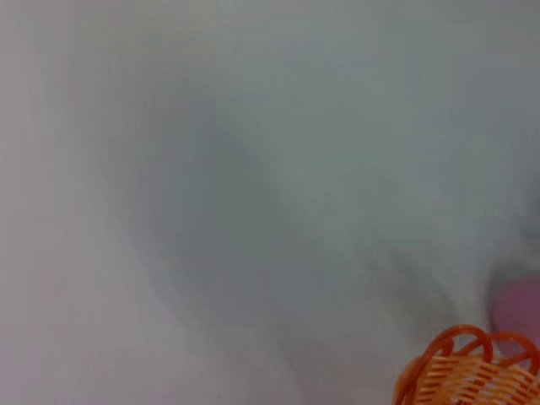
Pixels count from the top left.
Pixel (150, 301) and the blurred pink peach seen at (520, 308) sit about 227 mm from each other.
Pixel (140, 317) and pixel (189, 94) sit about 149 mm from each other.
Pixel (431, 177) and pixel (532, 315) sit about 120 mm from each other.
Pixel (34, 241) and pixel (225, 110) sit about 146 mm from each other.
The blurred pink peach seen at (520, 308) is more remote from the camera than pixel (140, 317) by 60 mm.
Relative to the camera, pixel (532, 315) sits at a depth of 318 mm.
